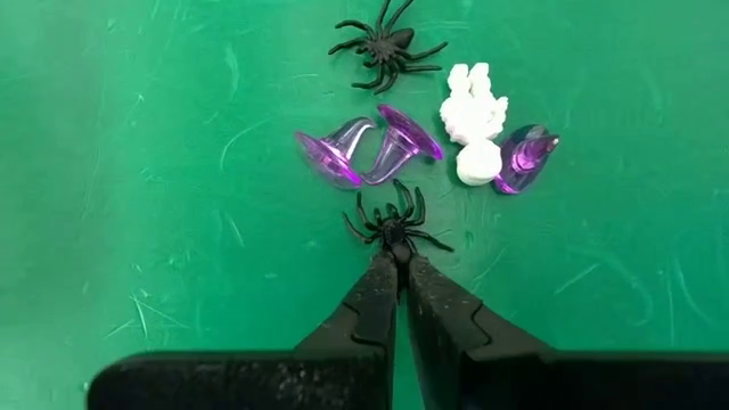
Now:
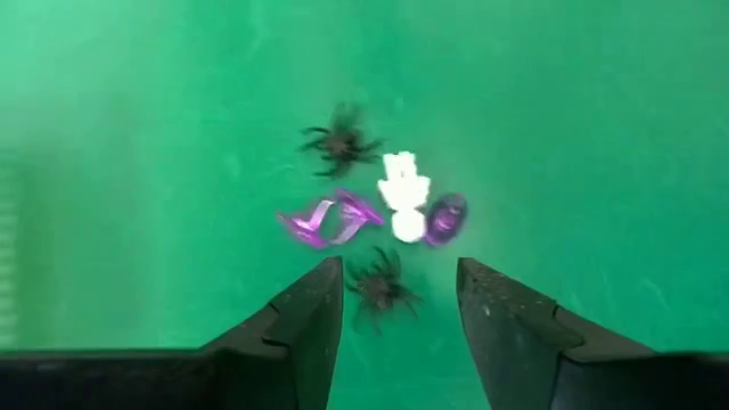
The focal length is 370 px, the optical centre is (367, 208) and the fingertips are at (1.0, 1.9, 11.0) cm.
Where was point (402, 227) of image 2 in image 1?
[470, 162]
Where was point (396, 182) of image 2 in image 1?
[464, 105]
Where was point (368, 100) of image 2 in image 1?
out of view
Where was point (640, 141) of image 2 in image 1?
out of view
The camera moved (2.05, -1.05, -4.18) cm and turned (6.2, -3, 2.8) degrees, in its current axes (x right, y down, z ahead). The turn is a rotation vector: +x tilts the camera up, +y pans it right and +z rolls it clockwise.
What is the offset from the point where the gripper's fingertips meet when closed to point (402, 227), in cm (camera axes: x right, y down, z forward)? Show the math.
In image 1: (470, 162)
Lens distortion: small
With the camera's turn undone = (470, 162) rotated by (-6.2, 3, -2.8) degrees = (489, 196)
Disparity in x = 489 - 402 = 87 px
Pixels from centre = 489 - 367 = 122 px
Depth = (focal length × move right - pixels from centre × move ahead) / disparity = (370 × 2.05 - 122 × (-4.18)) / 87 = (758.5 - (-509.96)) / 87 = 1268.46 / 87 = 14.6 cm
Right of the camera = (x - centre x) × depth / focal length = (402 - 367) × 14.6 / 370 = 1.4 cm
Down from the camera = (y - centre y) × depth / focal length = (227 - 208) × 14.6 / 370 = 0.7 cm
From the fingertips = (right, down, depth) - fingertips = (1.4, 0.7, 14.6) - (1.0, 1.9, 11.0) = (0.4, -1.2, 3.6) cm
Is that point where the fingertips would close? no
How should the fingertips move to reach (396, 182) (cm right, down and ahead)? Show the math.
In image 1: (464, 105)
Lens distortion: small
With the camera's turn undone = (464, 105) rotated by (-6.2, 3, -2.8) degrees = (478, 141)
Disparity in x = 478 - 396 = 82 px
Pixels from centre = 478 - 367 = 111 px
Depth = (focal length × move right - pixels from centre × move ahead) / disparity = (370 × 2.05 - 111 × (-4.18)) / 82 = (758.5 - (-463.98)) / 82 = 1222.48 / 82 = 14.9 cm
Right of the camera = (x - centre x) × depth / focal length = (396 - 367) × 14.9 / 370 = 1.2 cm
Down from the camera = (y - centre y) × depth / focal length = (182 - 208) × 14.9 / 370 = -1.0 cm
From the fingertips = (right, down, depth) - fingertips = (1.2, -1.0, 14.9) - (1.0, 1.9, 11.0) = (0.2, -2.9, 3.9) cm
Is that point where the fingertips would close? no
